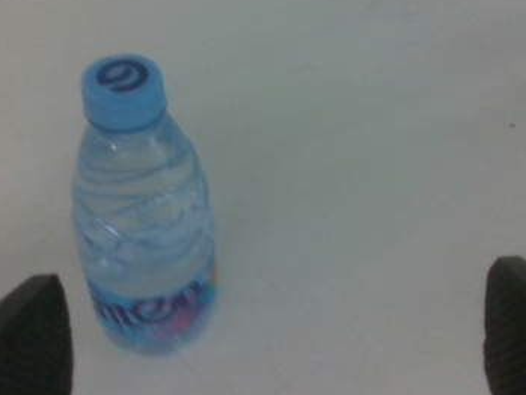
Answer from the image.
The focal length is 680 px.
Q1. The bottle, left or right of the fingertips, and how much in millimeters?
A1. Left by 57 mm.

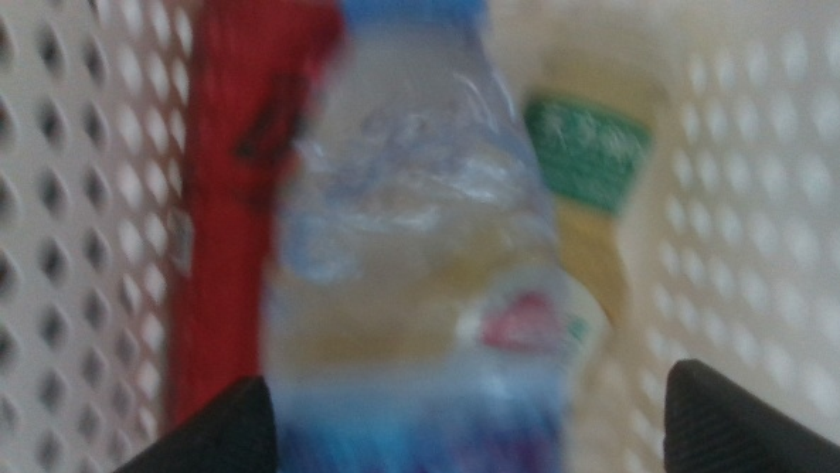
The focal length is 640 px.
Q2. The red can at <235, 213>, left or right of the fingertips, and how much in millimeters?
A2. Left by 77 mm.

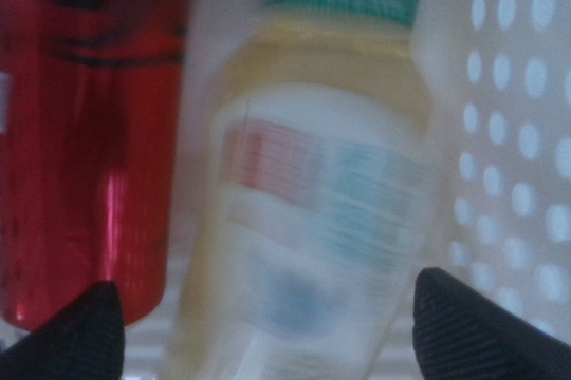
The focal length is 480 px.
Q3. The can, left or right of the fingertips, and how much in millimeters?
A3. Left by 63 mm.

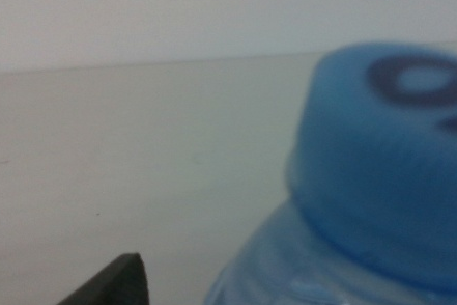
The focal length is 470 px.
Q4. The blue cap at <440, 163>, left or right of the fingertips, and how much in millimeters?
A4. Right by 121 mm.

